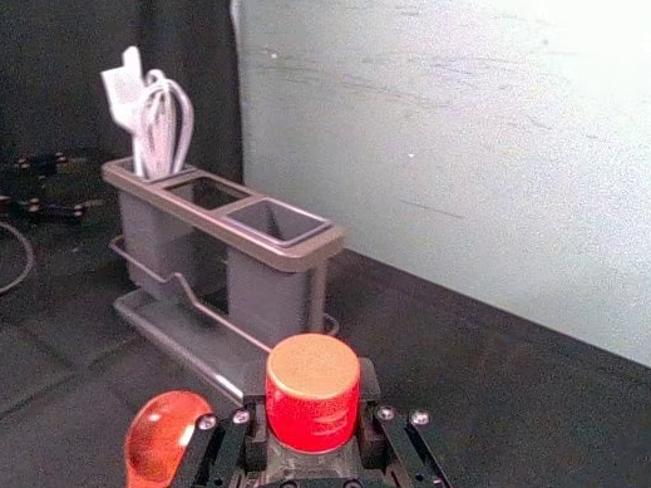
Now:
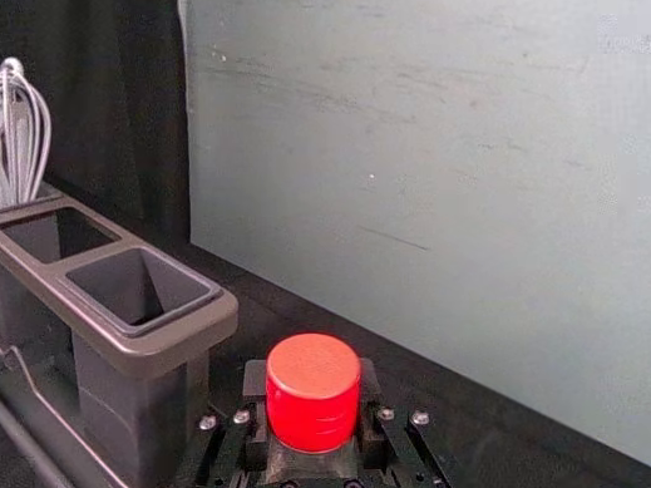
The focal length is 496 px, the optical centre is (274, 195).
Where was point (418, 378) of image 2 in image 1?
[460, 308]
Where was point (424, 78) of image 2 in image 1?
[456, 67]
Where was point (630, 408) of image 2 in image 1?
[645, 347]
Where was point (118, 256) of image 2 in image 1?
[254, 205]
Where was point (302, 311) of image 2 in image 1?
[363, 263]
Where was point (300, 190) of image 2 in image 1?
[346, 170]
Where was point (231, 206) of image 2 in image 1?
[282, 187]
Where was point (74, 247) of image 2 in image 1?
[213, 204]
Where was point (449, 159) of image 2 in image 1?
[480, 137]
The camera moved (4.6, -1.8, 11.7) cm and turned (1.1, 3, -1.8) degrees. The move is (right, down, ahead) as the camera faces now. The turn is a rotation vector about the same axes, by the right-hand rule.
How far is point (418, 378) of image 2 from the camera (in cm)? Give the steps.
Same point in image 1: (460, 308)
Lens distortion: small
Without the rotation = (460, 308) rotated by (-1.1, -3, 1.8) degrees = (428, 321)
Shift in y = 321 - 378 = -57 px
Pixels from centre = 321 - 195 = 126 px
Depth = (focal length * move down - pixels from centre * move ahead) / shift = (496 * (-1.8) - 126 * 11.7) / (-57) = (-892.8 - 1474.2) / (-57) = -2367 / (-57) = 41.5 cm
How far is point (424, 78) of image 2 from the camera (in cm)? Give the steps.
Same point in image 1: (456, 67)
Lens distortion: small
Without the rotation = (456, 67) rotated by (-1.1, -3, 1.8) degrees = (430, 85)
Shift in y = 85 - 78 = 7 px, too small to triangulate
Depth ≈ 67.9 cm
